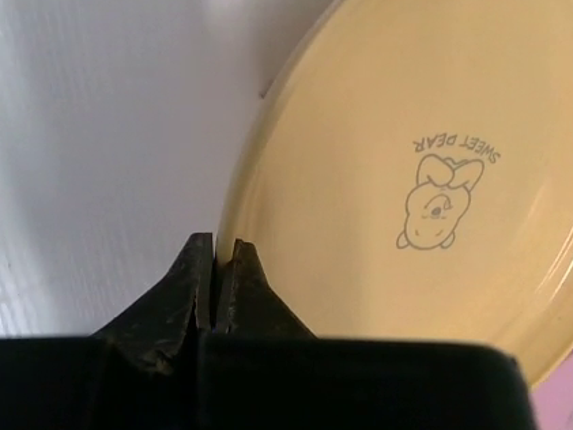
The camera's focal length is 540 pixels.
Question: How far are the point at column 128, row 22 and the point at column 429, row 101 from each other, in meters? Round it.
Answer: About 0.10 m

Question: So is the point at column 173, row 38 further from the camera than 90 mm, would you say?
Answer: Yes

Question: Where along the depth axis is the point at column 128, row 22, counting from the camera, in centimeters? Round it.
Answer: About 17 cm

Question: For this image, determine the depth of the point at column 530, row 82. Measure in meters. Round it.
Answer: About 0.18 m

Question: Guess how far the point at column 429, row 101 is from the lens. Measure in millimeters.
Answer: About 167 mm

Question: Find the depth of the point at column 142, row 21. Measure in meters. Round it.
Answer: About 0.18 m

